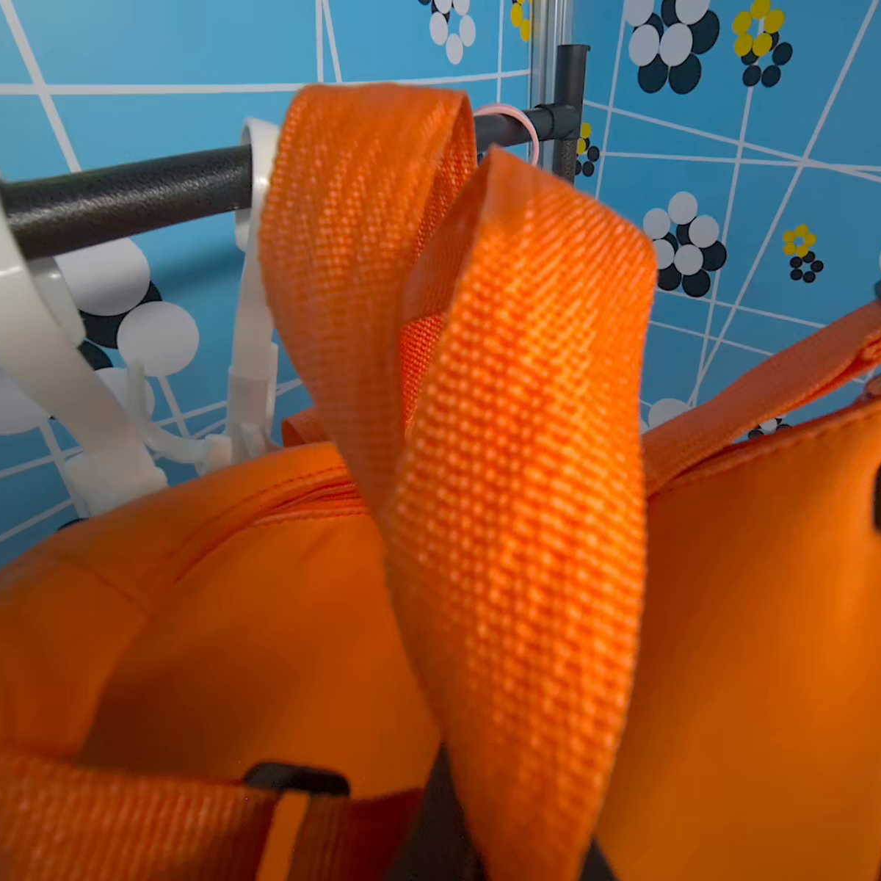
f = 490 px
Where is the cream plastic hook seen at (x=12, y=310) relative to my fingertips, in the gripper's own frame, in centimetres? Left 10.3 centimetres; up 5.9 centimetres; forward 4.3 centimetres
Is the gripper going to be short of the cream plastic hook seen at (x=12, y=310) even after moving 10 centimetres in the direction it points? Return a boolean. False
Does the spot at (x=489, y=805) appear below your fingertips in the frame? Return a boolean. True
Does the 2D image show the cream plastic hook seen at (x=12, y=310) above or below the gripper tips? Above
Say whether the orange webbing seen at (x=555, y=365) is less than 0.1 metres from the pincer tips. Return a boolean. True
